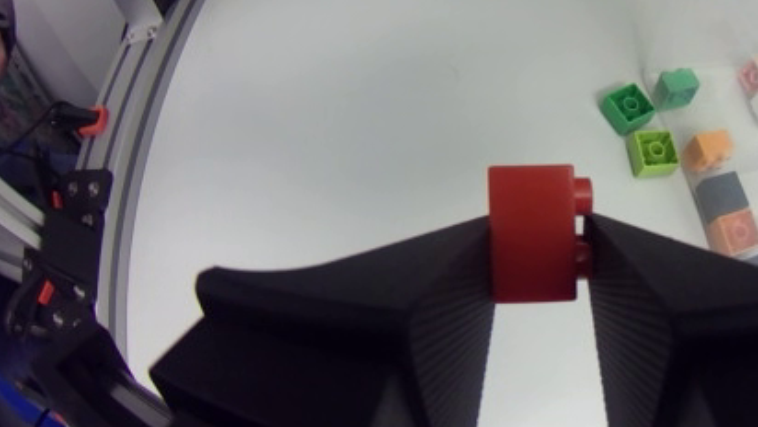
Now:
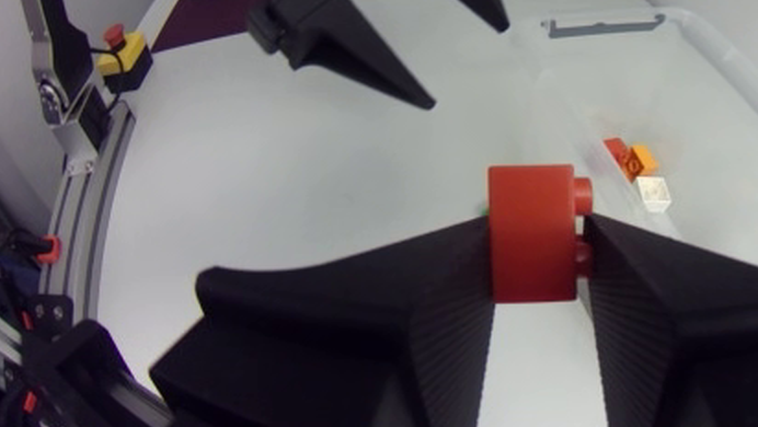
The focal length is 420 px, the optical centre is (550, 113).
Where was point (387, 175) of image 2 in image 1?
[498, 50]
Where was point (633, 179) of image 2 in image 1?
[756, 91]
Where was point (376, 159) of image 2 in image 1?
[486, 32]
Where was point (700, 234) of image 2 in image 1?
out of view
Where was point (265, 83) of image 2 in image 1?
out of view
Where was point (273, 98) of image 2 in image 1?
out of view
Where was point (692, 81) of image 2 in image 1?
out of view
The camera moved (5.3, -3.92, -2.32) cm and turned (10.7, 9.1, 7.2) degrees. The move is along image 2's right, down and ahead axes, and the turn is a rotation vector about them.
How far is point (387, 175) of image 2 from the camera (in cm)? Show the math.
In image 1: (498, 50)
Lens distortion: too large to triangulate
Estimated depth ≈ 39.2 cm
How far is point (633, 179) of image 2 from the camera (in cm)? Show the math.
In image 1: (756, 91)
Lens distortion: too large to triangulate
Estimated depth ≈ 43.2 cm
